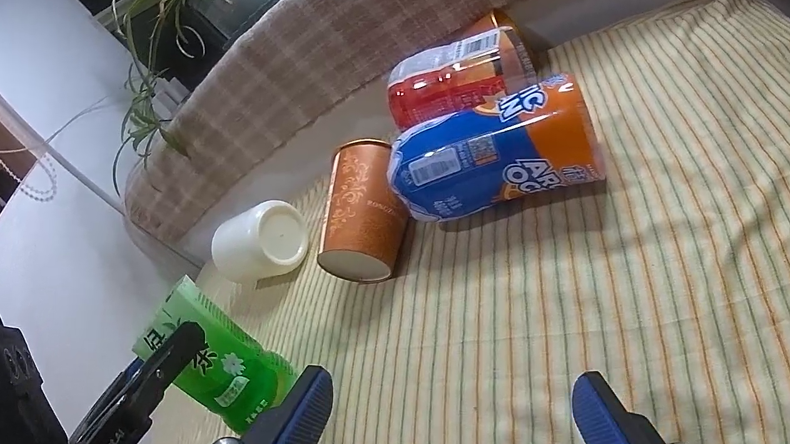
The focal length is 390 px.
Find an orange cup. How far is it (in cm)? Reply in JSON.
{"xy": [366, 217], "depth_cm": 24.6}
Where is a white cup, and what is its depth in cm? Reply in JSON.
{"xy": [262, 242], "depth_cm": 31.6}
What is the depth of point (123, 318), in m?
0.467
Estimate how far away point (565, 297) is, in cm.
18.9
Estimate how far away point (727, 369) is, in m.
0.125
